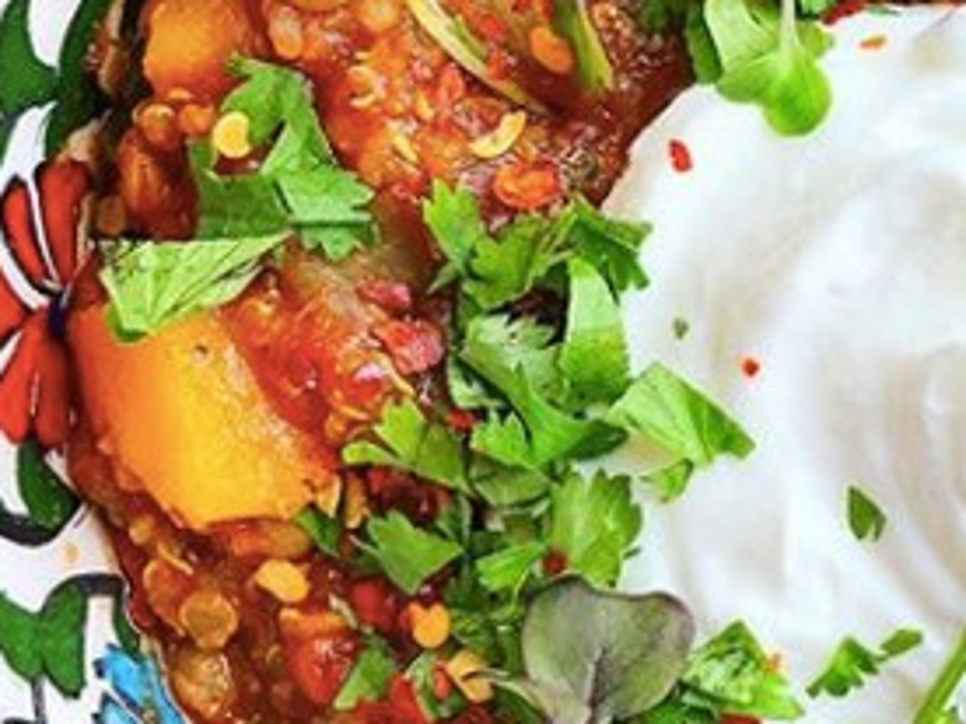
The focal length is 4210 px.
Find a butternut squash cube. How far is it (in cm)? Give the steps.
Location: (194, 421)
Edge pixels: (68, 327), (309, 505)
Apparent size = sqrt((309 - 68)^2 + (505 - 327)^2) = 300 px
Actual size: about 2.3 cm
Depth = focal length * actual size / apparent size = 4210 * 2.3 / 300 = 32.3 cm
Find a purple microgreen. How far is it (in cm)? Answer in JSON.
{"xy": [593, 687], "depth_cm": 31.5}
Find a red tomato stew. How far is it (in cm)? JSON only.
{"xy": [505, 414], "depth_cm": 32.0}
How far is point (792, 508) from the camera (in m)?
0.318
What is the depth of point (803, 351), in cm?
31.6
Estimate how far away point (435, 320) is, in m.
0.327
